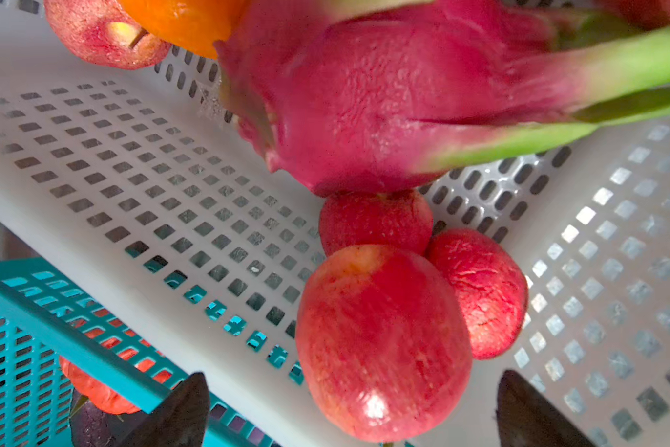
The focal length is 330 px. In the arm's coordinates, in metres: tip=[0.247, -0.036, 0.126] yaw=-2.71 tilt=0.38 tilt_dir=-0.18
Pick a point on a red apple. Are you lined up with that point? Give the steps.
Red apple: pixel (382, 343)
Spot straight below the gripper: (344, 393)
Offset right in the picture ≈ 0.009 m
Offset up in the picture ≈ 0.015 m
Picture right, in the arm's axes = (cos(yaw), sin(yaw)) = (cos(-2.71), sin(-2.71)) = (-0.908, -0.418)
Picture up, in the arm's axes = (-sin(yaw), cos(yaw)) = (0.418, -0.908)
Move = offset right × picture right + offset up × picture up = 0.009 × (-0.908, -0.418) + 0.015 × (0.418, -0.908) = (-0.002, -0.017) m
Target = tip + move = (0.247, -0.036) + (-0.002, -0.017) = (0.245, -0.053) m
Length of the move = √((-0.002)² + (-0.017)²) = 0.017 m
Lined up (within 0.02 m)? 0.017 < 0.02, so yes
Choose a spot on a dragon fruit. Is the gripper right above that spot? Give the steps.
Dragon fruit: pixel (367, 88)
Spot straight below the gripper: (344, 393)
Offset right in the picture ≈ -0.001 m
Offset up in the picture ≈ 0.080 m
Picture right, in the arm's axes = (cos(yaw), sin(yaw)) = (cos(-2.71), sin(-2.71)) = (-0.908, -0.418)
Picture up, in the arm's axes = (-sin(yaw), cos(yaw)) = (0.418, -0.908)
Move = offset right × picture right + offset up × picture up = -0.001 × (-0.908, -0.418) + 0.080 × (0.418, -0.908) = (0.034, -0.072) m
Target = tip + move = (0.247, -0.036) + (0.034, -0.072) = (0.281, -0.108) m
Length of the move = √(0.034² + (-0.072)²) = 0.080 m
Lined up (within 0.02 m)? 0.080 ≥ 0.02, so no
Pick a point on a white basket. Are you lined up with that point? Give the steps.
White basket: pixel (139, 124)
Spot straight below the gripper: (344, 393)
Offset right in the picture ≈ -0.150 m
Offset up in the picture ≈ 0.067 m
Picture right, in the arm's axes = (cos(yaw), sin(yaw)) = (cos(-2.71), sin(-2.71)) = (-0.908, -0.418)
Picture up, in the arm's axes = (-sin(yaw), cos(yaw)) = (0.418, -0.908)
Move = offset right × picture right + offset up × picture up = -0.150 × (-0.908, -0.418) + 0.067 × (0.418, -0.908) = (0.164, 0.002) m
Target = tip + move = (0.247, -0.036) + (0.164, 0.002) = (0.411, -0.034) m
Length of the move = √(0.164² + 0.002²) = 0.164 m
Lined up (within 0.02 m)? 0.164 ≥ 0.02, so no
